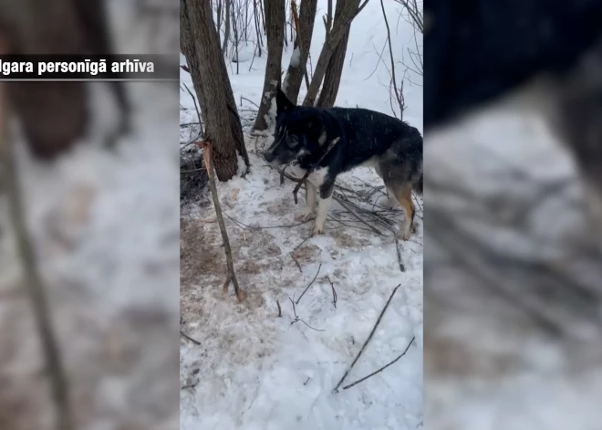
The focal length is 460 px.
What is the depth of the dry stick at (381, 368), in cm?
204.9
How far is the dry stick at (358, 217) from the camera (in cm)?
343.0
